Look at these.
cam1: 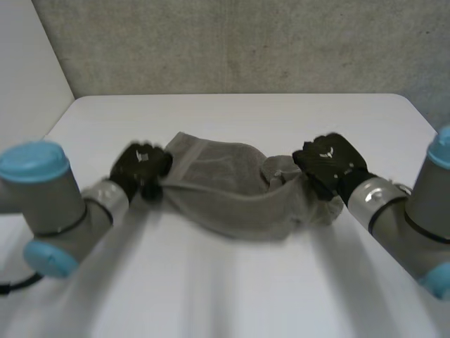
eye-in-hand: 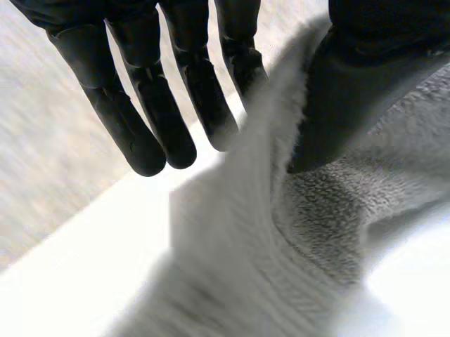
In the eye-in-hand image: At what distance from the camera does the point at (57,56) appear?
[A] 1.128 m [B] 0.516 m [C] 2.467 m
B

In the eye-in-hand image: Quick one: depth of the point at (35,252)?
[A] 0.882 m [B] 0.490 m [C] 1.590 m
B

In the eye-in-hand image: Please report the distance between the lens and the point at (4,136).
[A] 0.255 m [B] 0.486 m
B

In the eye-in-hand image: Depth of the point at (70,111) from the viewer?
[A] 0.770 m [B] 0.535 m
B

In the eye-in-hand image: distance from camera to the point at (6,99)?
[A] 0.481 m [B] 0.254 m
A

